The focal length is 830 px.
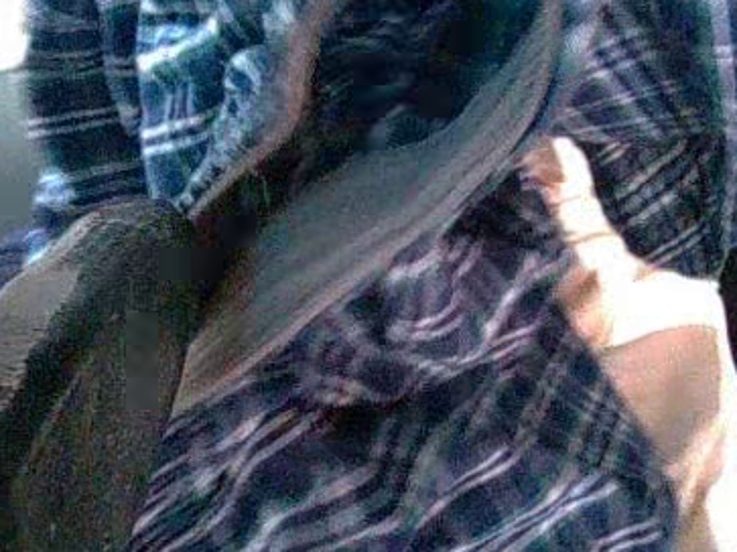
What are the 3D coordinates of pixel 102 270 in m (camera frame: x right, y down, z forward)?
(-0.024, -0.001, 0.077)

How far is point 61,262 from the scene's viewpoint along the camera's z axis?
77 millimetres

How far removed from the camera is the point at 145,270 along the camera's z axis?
8.4 centimetres

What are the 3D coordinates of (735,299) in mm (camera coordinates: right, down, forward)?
(45, 3, 97)

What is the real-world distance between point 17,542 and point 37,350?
0.56 inches

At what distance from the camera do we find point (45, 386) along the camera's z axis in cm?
6.5

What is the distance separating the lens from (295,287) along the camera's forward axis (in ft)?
0.331

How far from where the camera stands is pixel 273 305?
0.101 metres

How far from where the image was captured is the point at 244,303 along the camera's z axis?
10.3 centimetres

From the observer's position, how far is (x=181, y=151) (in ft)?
0.343

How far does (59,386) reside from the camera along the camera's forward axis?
6.6 cm

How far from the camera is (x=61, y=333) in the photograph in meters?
0.068

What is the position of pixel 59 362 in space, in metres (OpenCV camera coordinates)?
(-0.024, 0.007, 0.067)
